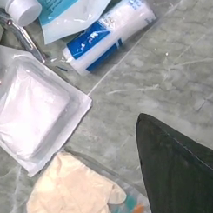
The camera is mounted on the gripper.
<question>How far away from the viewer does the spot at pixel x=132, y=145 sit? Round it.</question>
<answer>12 in</answer>
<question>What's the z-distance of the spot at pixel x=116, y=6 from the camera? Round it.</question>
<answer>11 in</answer>
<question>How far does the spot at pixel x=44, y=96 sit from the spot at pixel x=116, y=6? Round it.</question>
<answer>4 in</answer>
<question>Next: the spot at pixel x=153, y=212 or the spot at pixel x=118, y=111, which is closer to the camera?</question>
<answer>the spot at pixel x=153, y=212</answer>
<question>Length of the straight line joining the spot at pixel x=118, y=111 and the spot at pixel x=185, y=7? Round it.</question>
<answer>4 in</answer>
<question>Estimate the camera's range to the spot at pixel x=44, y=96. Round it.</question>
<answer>12 in</answer>
